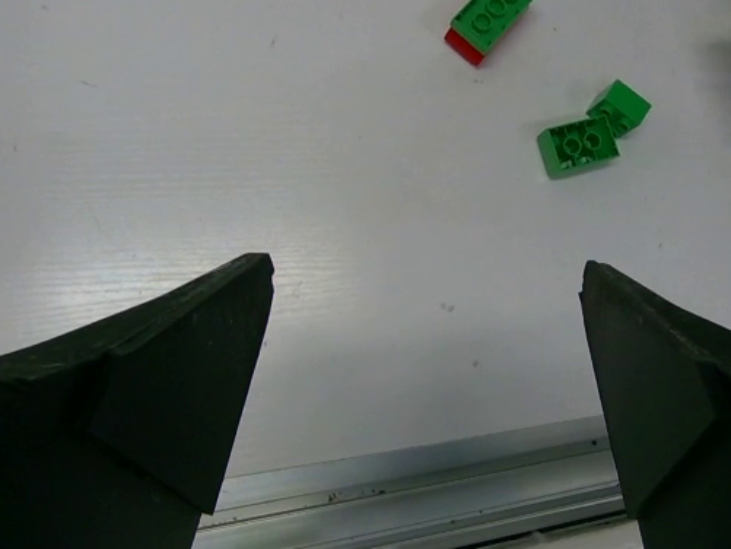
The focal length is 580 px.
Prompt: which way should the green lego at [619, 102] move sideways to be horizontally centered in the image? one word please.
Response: left

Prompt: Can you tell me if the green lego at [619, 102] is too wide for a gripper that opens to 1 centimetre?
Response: Yes

